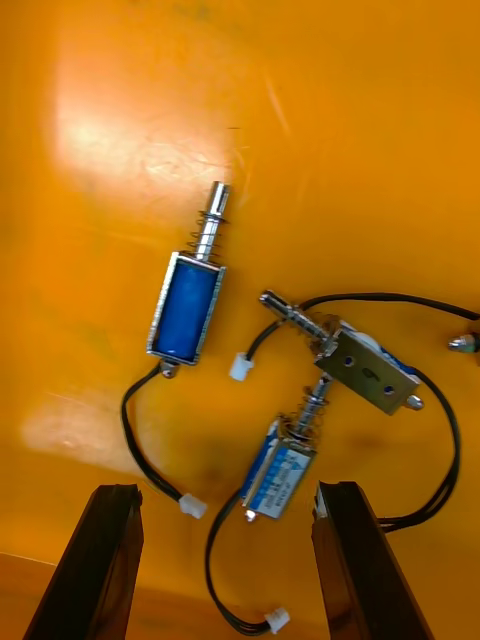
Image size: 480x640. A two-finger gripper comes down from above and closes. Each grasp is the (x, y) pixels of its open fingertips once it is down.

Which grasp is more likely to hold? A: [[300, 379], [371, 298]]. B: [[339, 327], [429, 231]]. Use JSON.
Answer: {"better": "A", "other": "finger_hits_object"}

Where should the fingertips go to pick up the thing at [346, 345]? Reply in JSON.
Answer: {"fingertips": [[298, 386], [373, 292]]}

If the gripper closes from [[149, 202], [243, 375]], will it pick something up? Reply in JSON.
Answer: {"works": true}

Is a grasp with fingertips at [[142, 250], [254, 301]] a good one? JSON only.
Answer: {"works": true}

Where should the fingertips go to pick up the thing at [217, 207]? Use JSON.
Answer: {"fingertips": [[135, 264], [256, 300]]}

